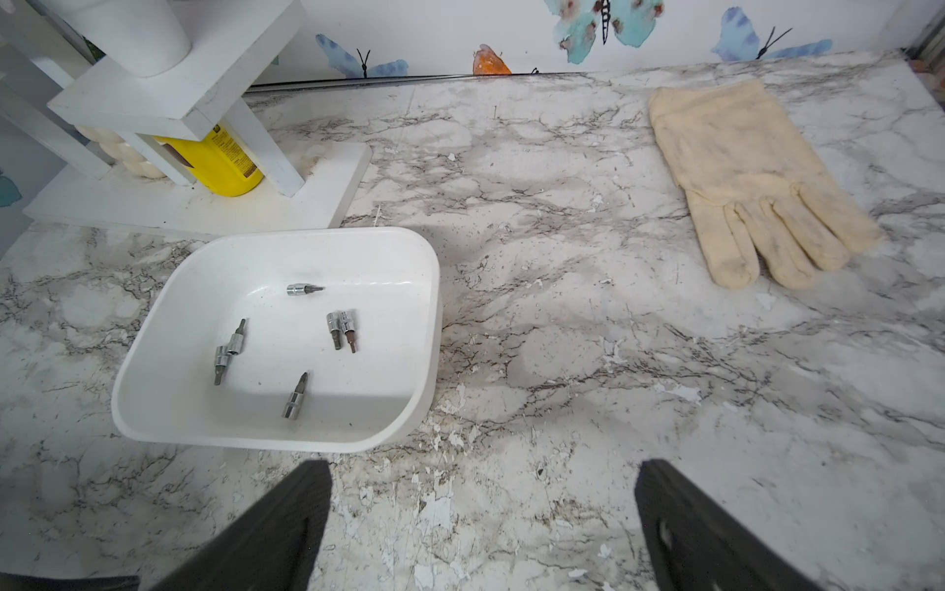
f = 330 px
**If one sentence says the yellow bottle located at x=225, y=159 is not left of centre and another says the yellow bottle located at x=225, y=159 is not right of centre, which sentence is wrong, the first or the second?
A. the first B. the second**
A

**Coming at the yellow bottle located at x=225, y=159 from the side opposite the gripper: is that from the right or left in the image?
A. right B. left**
B

